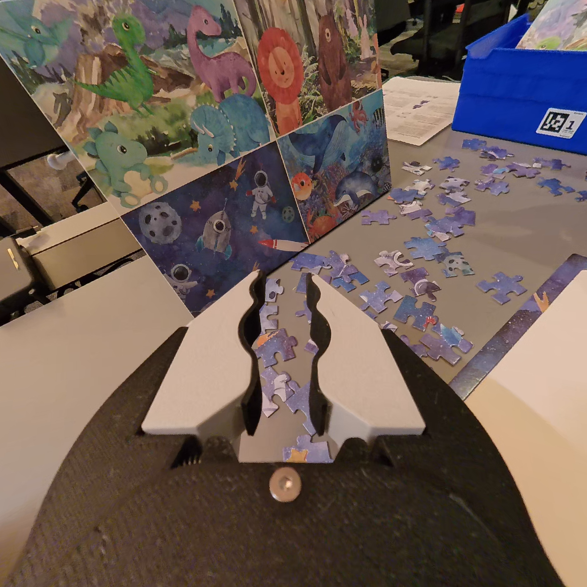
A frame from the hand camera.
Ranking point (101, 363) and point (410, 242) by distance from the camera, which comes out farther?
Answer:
Point (410, 242).
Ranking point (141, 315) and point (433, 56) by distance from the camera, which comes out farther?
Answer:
Point (433, 56).
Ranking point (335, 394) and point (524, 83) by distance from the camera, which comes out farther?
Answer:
Point (524, 83).
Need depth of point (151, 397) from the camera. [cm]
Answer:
6.9 cm.
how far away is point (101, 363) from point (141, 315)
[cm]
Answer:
5.5 cm.
